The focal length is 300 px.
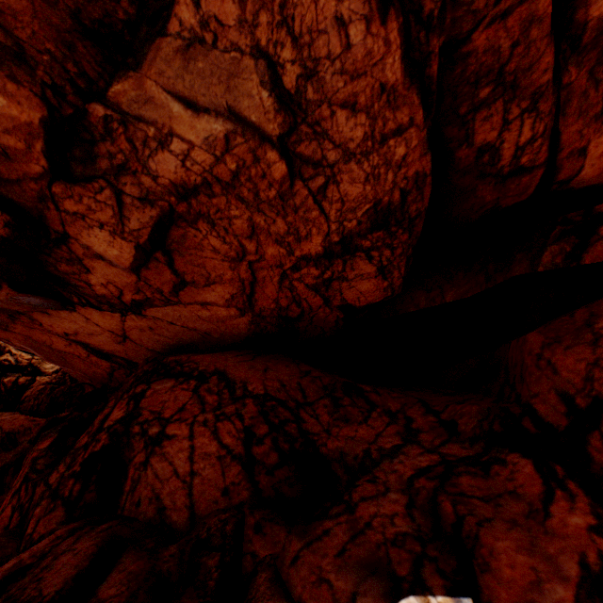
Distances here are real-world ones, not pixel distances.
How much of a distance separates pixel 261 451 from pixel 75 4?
8.37 m

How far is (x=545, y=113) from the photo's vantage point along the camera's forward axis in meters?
5.29

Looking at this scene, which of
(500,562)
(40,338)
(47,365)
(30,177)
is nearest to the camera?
(500,562)

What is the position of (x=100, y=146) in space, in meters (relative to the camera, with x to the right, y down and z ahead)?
(-3.76, -2.90, 5.64)

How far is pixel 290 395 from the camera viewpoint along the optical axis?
20.5 ft

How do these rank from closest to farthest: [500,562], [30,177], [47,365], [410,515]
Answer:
[500,562]
[410,515]
[30,177]
[47,365]

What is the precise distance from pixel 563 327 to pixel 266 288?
223 inches

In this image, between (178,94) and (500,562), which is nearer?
(500,562)

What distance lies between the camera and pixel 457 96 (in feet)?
17.2

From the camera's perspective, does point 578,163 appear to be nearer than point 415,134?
No

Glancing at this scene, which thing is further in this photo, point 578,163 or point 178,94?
point 578,163

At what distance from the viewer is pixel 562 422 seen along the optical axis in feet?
13.1

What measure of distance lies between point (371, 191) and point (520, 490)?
512 cm

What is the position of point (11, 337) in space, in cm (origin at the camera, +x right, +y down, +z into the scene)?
(-1036, 130, 1078)

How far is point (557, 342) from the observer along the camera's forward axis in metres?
4.34

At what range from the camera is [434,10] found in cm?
449

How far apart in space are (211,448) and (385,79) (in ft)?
22.3

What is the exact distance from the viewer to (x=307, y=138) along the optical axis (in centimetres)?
539

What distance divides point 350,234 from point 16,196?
686cm

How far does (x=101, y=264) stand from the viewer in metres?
7.29

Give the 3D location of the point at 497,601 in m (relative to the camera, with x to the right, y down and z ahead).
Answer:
(2.13, 3.26, 3.27)

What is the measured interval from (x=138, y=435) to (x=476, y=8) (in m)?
9.16

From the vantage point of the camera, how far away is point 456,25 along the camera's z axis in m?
4.64
